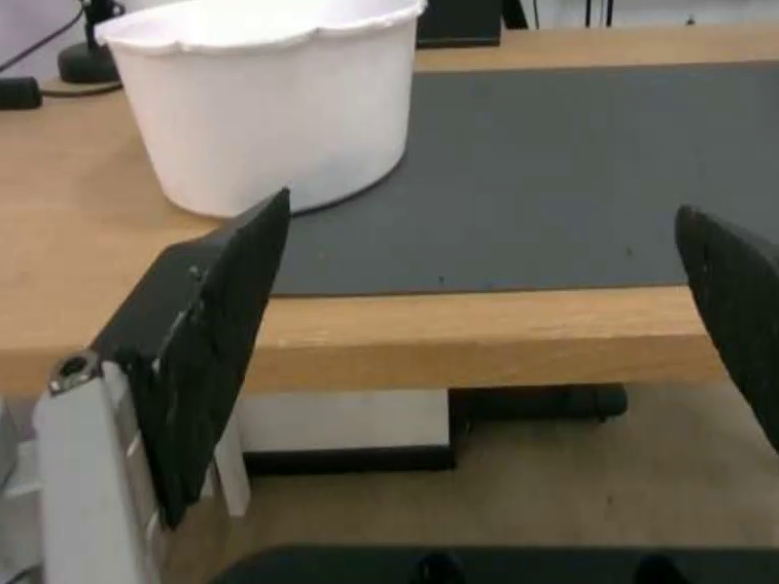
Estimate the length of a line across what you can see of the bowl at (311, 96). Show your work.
Physical span ≈ 18.9 cm
Endpoints: (132, 111), (411, 89)
Apparent span = √((411 - 132)² + (111 - 89)²) = 280 px
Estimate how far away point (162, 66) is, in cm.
29.4
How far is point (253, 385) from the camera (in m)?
0.267
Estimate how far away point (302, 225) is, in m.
0.338
